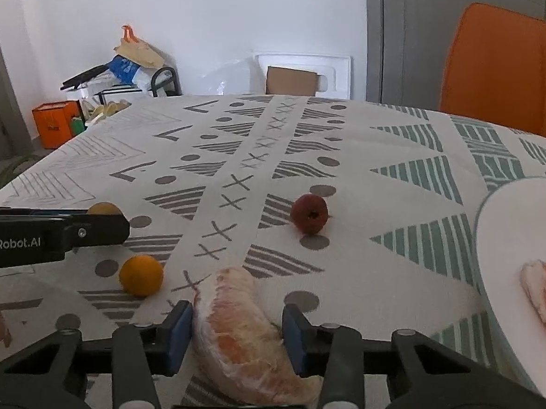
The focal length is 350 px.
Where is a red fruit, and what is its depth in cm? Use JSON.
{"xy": [311, 207], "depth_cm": 21.3}
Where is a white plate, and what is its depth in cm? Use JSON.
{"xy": [533, 218], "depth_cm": 16.7}
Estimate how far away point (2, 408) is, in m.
0.05
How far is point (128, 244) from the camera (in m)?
0.23
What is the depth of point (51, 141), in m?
2.26
